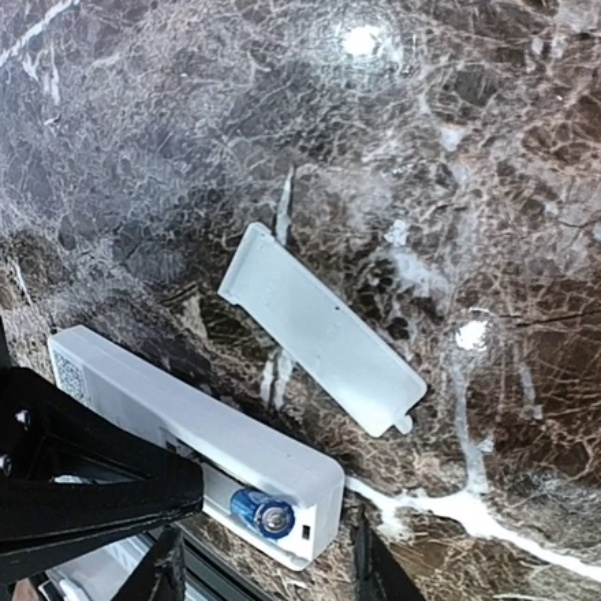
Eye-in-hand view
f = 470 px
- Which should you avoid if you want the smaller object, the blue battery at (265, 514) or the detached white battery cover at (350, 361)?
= the detached white battery cover
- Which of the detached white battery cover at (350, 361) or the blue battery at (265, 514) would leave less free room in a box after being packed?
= the detached white battery cover
